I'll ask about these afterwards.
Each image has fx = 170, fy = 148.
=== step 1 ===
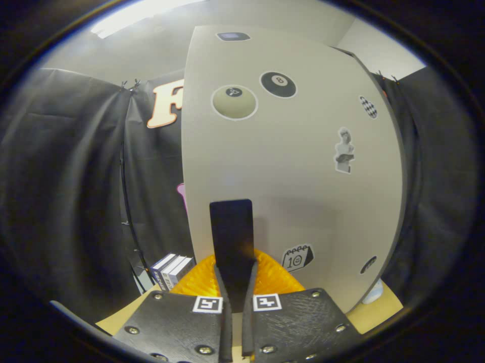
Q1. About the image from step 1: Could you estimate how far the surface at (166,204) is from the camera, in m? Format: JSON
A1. {"estimate_m": 0.670}

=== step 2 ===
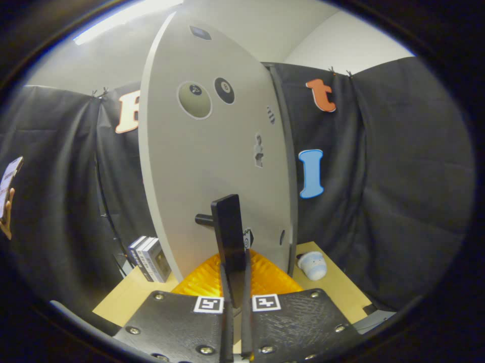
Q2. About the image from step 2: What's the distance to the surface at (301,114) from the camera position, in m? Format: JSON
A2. {"estimate_m": 0.751}

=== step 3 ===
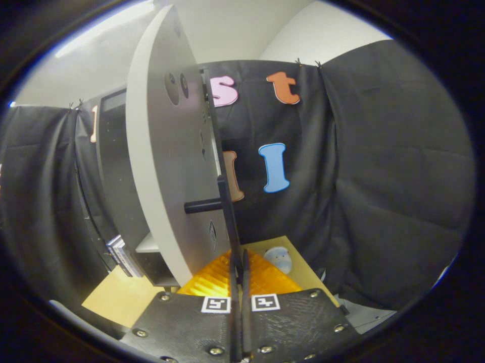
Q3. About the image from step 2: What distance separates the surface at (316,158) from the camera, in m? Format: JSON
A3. {"estimate_m": 0.798}

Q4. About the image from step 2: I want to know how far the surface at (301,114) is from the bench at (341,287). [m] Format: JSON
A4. {"estimate_m": 0.954}

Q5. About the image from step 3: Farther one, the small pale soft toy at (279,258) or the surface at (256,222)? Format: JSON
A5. {"estimate": "surface at (256,222)"}

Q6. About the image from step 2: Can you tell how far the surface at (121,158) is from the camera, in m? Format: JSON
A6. {"estimate_m": 0.664}

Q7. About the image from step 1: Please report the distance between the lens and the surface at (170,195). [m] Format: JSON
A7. {"estimate_m": 0.662}

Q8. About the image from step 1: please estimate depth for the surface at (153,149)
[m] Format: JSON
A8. {"estimate_m": 0.660}

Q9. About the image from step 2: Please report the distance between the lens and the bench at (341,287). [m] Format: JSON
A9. {"estimate_m": 0.453}

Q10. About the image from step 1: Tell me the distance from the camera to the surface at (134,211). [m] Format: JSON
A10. {"estimate_m": 0.702}

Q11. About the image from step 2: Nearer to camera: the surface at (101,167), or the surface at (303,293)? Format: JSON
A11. {"estimate": "surface at (303,293)"}

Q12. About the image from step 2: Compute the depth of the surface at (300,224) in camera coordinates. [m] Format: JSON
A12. {"estimate_m": 0.865}

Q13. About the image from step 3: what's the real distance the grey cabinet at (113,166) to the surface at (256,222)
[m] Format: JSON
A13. {"estimate_m": 0.762}

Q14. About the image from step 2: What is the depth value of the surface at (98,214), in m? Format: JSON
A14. {"estimate_m": 0.652}

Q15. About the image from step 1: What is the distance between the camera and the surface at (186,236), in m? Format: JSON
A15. {"estimate_m": 0.665}

